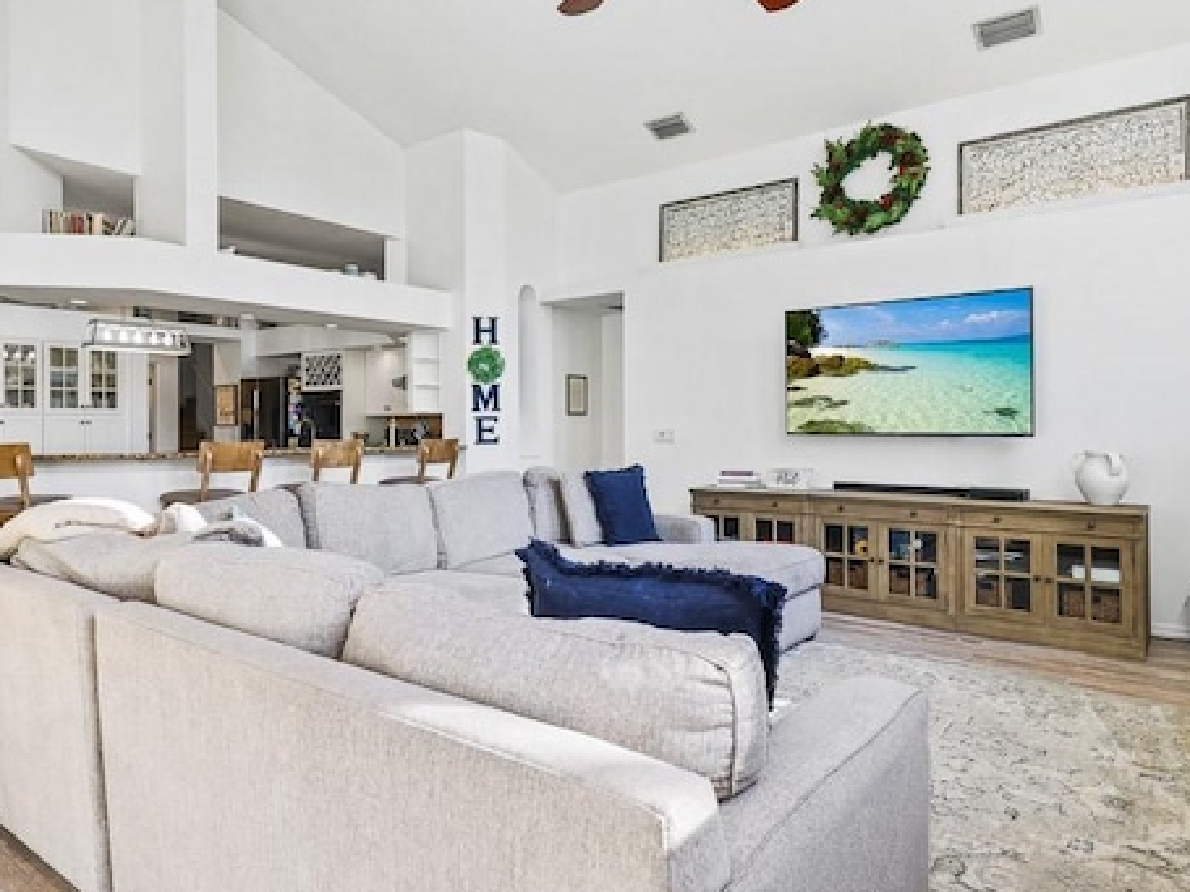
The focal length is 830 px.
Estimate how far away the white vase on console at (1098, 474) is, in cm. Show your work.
Endpoints: (1101, 450), (1101, 506)
Physical size ≈ 28.2 cm
Size in the image = 506 - 450 = 56 px
Depth = focal length * physical size / size in the image = 830 * 28.2 / 56 = 418.0 cm
